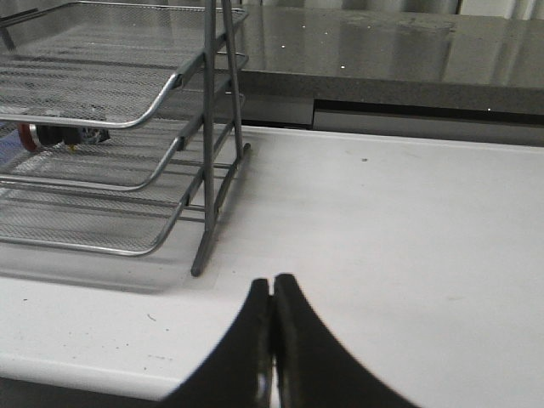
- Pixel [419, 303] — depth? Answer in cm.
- Depth: 38.5cm.
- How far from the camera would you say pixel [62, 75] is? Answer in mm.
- 429mm from the camera.
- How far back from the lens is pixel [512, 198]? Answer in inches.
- I'd estimate 21.1in.
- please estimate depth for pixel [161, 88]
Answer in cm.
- About 39.0cm from the camera.
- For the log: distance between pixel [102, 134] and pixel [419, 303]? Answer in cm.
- It comes to 34.2cm.
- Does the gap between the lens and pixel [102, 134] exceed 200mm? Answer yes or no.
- Yes.
